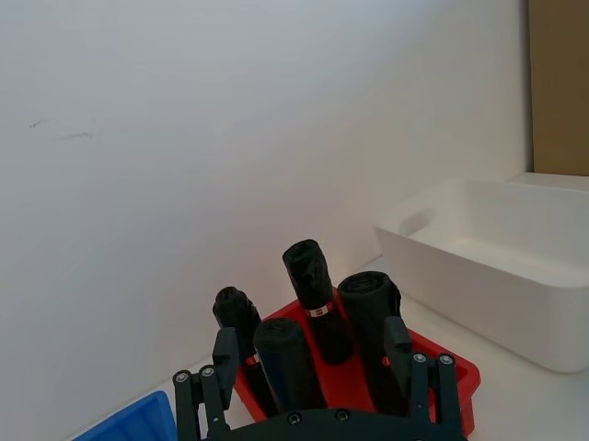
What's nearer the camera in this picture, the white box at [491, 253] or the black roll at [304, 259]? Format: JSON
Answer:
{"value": "black roll"}
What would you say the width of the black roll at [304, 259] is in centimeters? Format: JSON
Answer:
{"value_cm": 3.6}
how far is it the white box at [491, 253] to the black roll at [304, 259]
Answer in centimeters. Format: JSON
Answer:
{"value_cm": 34.9}
